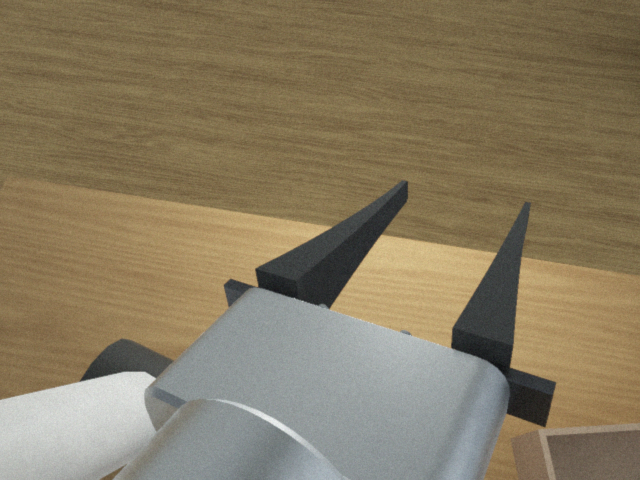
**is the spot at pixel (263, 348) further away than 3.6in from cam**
Yes

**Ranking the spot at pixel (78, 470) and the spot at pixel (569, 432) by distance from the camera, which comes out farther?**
The spot at pixel (569, 432)

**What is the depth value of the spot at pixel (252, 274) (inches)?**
Around 23.6in

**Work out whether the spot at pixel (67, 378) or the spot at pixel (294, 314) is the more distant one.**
The spot at pixel (67, 378)

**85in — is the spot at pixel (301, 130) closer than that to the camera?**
Yes

